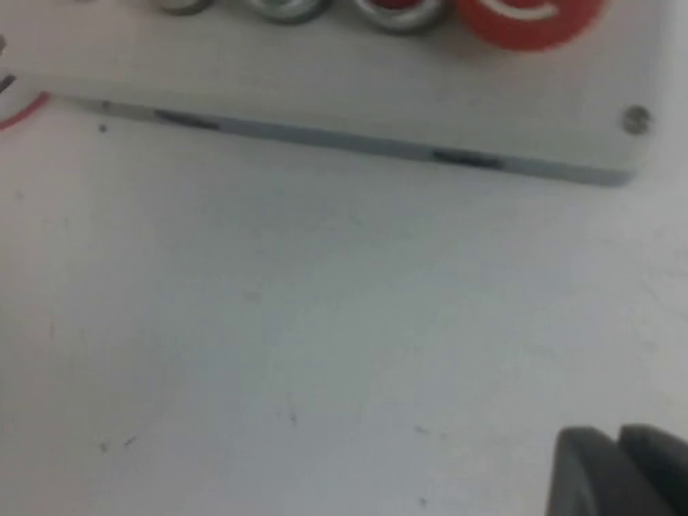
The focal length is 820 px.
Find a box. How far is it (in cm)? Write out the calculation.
Position in the image: (319, 83)
Edges: (53, 92), (657, 92)
Apparent size = 657 - 53 = 604 px
Actual size: about 18.6 cm
Depth = focal length * actual size / apparent size = 820 * 18.6 / 604 = 25.3 cm
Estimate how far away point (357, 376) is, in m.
0.299
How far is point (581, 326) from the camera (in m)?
0.277
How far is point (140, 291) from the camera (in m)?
0.326
